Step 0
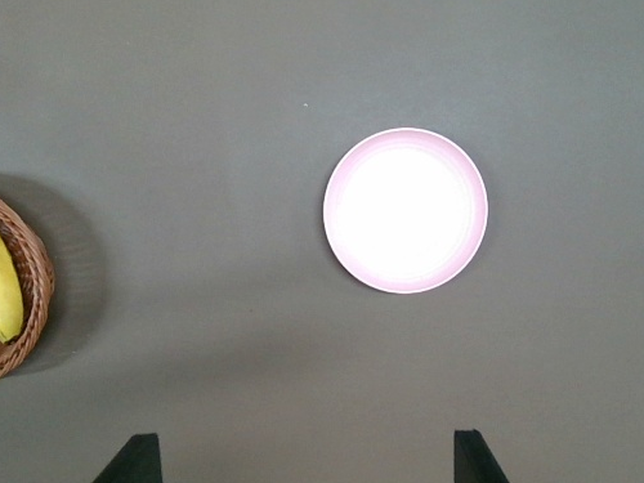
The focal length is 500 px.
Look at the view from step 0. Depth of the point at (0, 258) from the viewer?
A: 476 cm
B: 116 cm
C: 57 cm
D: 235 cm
C
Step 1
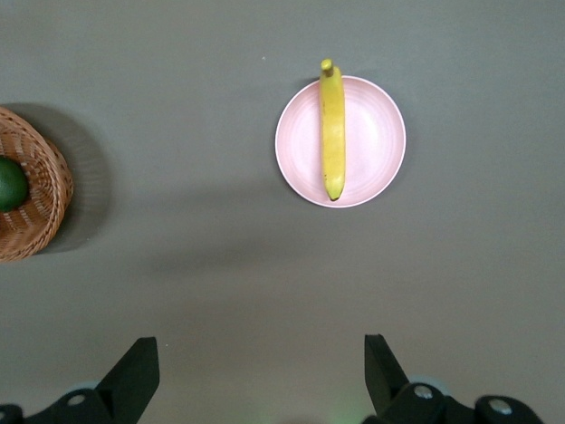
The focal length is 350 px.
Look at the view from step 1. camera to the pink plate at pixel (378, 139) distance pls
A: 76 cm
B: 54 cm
B
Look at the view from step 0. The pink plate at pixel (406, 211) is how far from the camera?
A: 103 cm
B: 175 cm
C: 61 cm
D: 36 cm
C
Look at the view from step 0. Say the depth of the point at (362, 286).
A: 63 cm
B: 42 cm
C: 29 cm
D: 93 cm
A
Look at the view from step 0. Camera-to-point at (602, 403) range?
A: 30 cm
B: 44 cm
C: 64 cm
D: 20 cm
C
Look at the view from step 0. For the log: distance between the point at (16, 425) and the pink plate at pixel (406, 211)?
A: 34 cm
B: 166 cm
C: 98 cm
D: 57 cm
D
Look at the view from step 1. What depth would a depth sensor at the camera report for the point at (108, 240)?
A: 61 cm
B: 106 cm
A
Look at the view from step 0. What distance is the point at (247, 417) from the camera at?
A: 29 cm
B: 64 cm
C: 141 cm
B
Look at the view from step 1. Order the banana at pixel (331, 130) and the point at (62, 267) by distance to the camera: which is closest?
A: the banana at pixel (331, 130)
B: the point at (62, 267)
A
